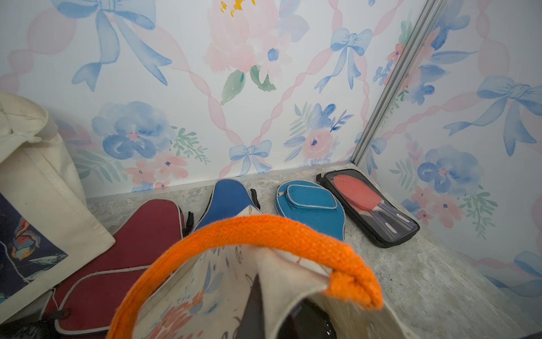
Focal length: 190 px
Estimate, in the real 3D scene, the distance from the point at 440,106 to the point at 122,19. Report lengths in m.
The real-world distance between the point at 440,106 and the point at 122,19 is approximately 0.821 meters.
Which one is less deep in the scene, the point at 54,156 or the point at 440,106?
Comparing the point at 54,156 and the point at 440,106, the smaller distance from the camera belongs to the point at 54,156.
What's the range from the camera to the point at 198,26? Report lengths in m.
The distance from the camera to the point at 198,26 is 0.376 meters.
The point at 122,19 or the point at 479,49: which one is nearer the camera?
Of the point at 122,19 and the point at 479,49, the one in front from the camera's view is the point at 122,19.
